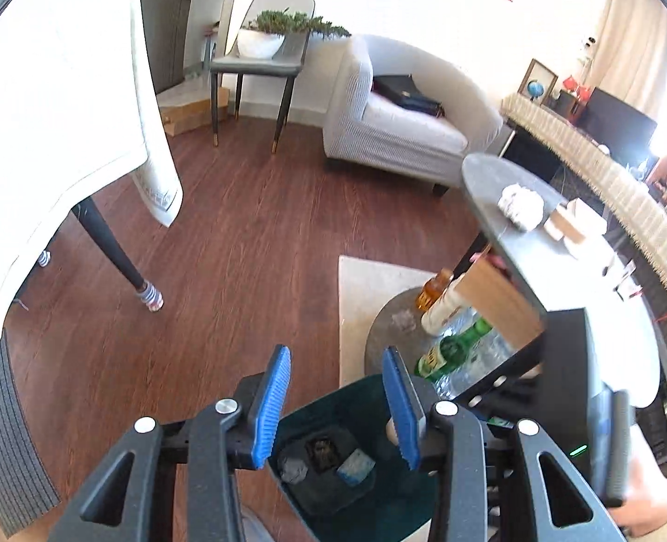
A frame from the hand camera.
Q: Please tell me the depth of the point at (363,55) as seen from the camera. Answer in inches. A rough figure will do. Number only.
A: 33
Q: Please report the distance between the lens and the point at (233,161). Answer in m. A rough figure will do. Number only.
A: 1.15
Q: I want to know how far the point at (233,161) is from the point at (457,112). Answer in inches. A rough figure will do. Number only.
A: 42
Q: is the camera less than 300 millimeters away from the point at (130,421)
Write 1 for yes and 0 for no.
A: 0
